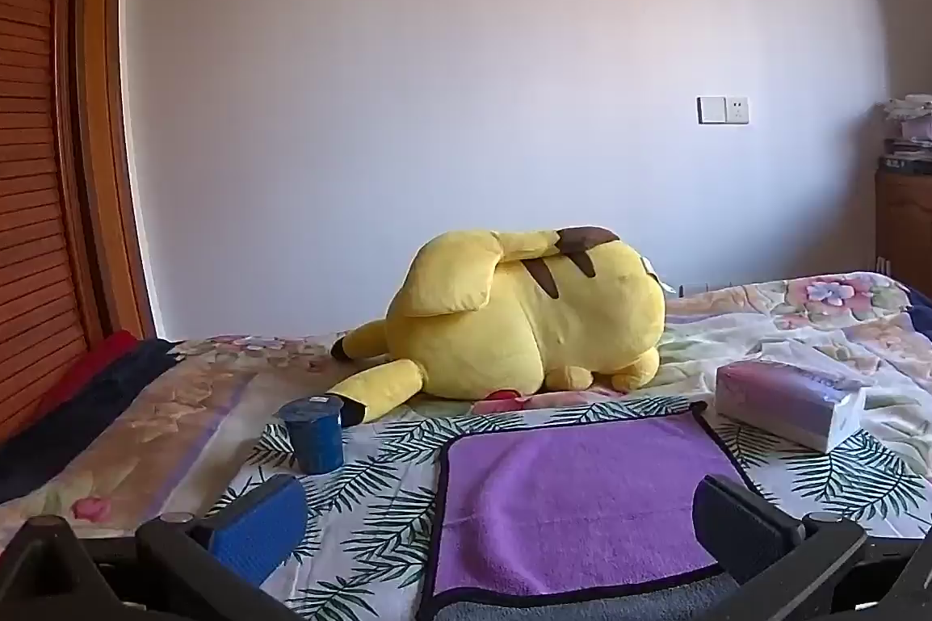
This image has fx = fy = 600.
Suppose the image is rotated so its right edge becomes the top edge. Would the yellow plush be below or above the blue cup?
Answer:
above
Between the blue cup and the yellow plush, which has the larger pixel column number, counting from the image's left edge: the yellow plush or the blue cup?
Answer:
the yellow plush
